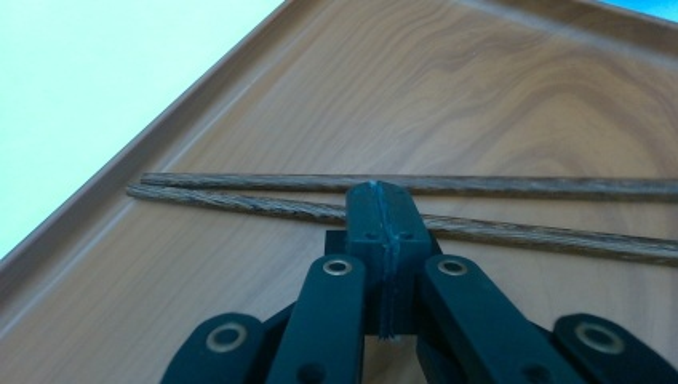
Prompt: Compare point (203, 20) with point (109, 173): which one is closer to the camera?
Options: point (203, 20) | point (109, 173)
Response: point (109, 173)

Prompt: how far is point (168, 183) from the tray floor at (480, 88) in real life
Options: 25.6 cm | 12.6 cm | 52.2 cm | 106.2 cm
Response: 12.6 cm

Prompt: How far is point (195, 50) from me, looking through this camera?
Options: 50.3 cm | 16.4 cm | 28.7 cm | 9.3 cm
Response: 16.4 cm

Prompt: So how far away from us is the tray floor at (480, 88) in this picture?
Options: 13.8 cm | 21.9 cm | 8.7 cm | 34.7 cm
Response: 13.8 cm

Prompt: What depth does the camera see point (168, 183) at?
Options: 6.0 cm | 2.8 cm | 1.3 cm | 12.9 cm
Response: 12.9 cm

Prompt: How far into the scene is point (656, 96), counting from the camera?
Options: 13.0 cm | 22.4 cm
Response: 13.0 cm

